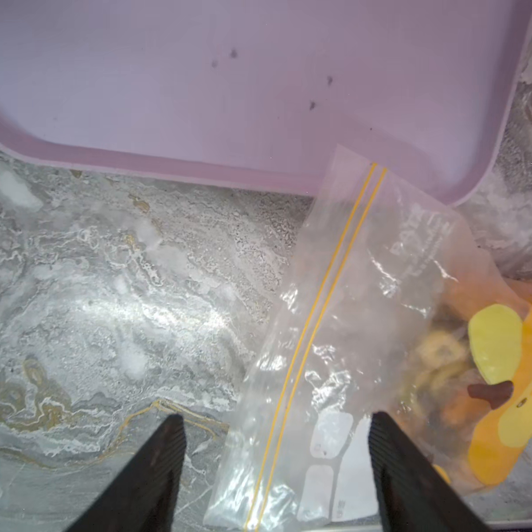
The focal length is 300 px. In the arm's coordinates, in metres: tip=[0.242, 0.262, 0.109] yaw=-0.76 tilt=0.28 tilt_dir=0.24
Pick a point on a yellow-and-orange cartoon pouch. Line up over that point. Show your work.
Yellow-and-orange cartoon pouch: at (515, 368)
Going straight down, the gripper lands at: (252, 309)
Gap right in the picture ≈ 0.139 m
Gap up in the picture ≈ -0.018 m
Picture right, in the arm's axes = (cos(yaw), sin(yaw)) = (cos(-0.76), sin(-0.76)) = (0.725, -0.689)
Picture up, in the arm's axes = (-sin(yaw), cos(yaw)) = (0.689, 0.725)
Move = gap right · picture right + gap up · picture up = 0.139 · (0.725, -0.689) + (-0.018) · (0.689, 0.725) = (0.088, -0.109) m
Target = tip + move = (0.242, 0.262) + (0.088, -0.109) = (0.330, 0.153) m
Length of the move = √(0.088² + (-0.109)²) = 0.140 m
Lined up before moving (within 0.02 m)? 0.140 ≥ 0.02, so no
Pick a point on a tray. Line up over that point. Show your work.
Tray: at (216, 69)
Going straight down, the gripper lands at: (252, 309)
Gap right in the picture ≈ -0.017 m
Gap up in the picture ≈ 0.123 m
Picture right, in the arm's axes = (cos(yaw), sin(yaw)) = (cos(-0.76), sin(-0.76)) = (0.725, -0.689)
Picture up, in the arm's axes = (-sin(yaw), cos(yaw)) = (0.689, 0.725)
Move = gap right · picture right + gap up · picture up = -0.017 · (0.725, -0.689) + 0.123 · (0.689, 0.725) = (0.072, 0.101) m
Target = tip + move = (0.242, 0.262) + (0.072, 0.101) = (0.314, 0.363) m
Length of the move = √(0.072² + 0.101²) = 0.124 m
Lined up before moving (within 0.02 m)? 0.124 ≥ 0.02, so no
